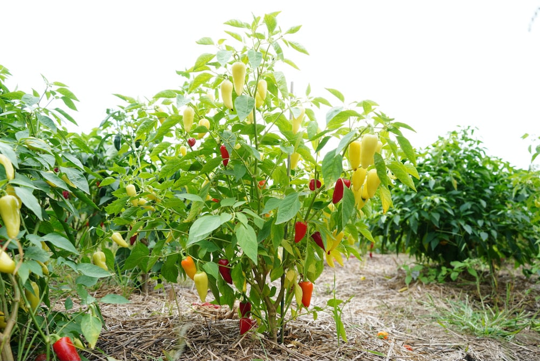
Which of these two is further from the camera: the ripening pepper at (368, 149), point (303, 230)?
point (303, 230)

How much farther from the camera is point (146, 210) than point (35, 168) (centimetres)?
approx. 33 cm

Camera distance of the green leaf at (206, 226) (centimetres)?
approx. 124 cm

Find the depth of point (276, 269). (Unit: centimetres)
approx. 162 cm

